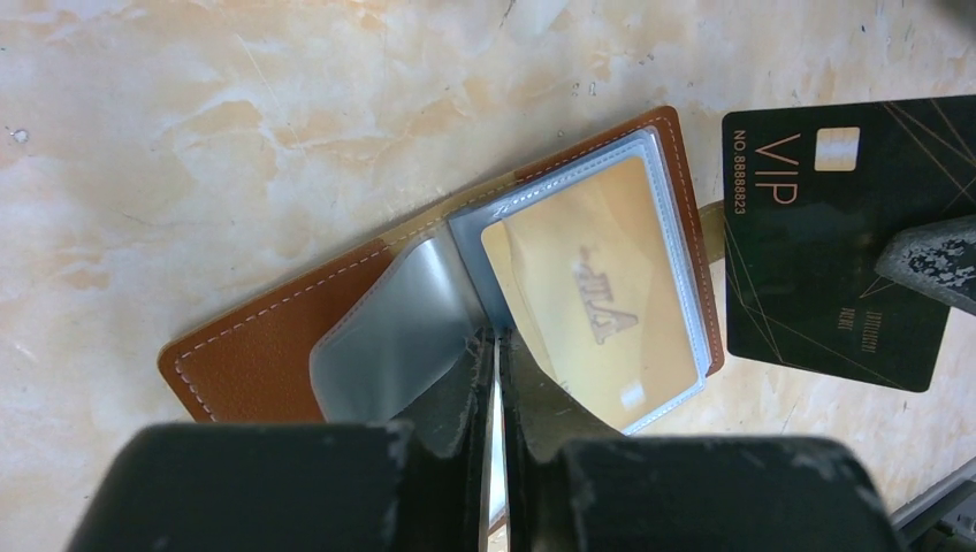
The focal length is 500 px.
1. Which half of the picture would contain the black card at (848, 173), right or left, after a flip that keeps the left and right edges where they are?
Right.
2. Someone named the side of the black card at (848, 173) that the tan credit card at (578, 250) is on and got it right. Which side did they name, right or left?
Left.
